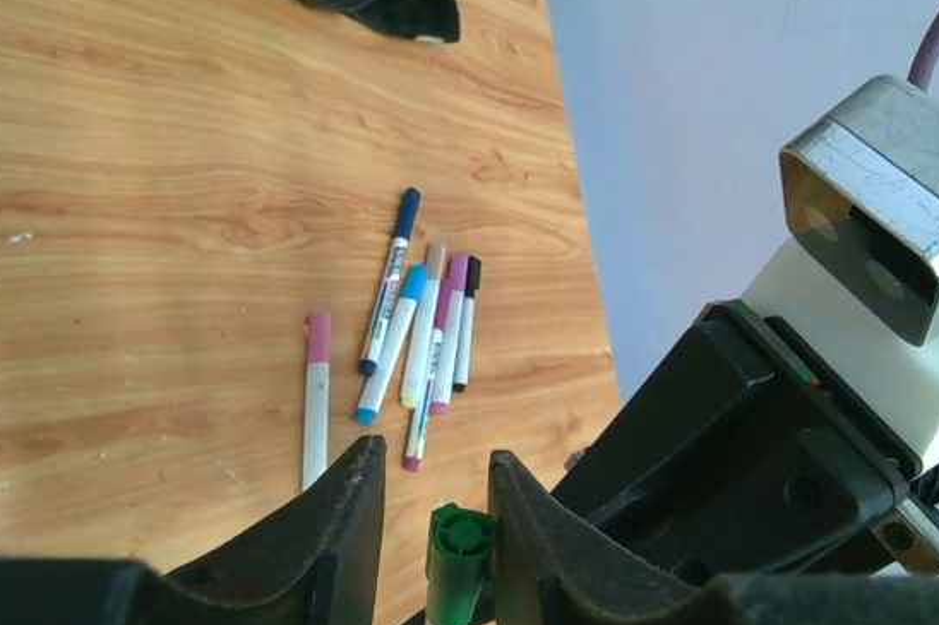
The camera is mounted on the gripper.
Only counting the approach direction, the pink cap near column 321, row 319 is forward of the fingertip plane by 7.5 in.
Relative to the jaws, the side-to-side position of the pink cap near column 321, row 319 is 2.8 in left.
Relative to the camera, the green pen sits at a depth of 4.9 in.
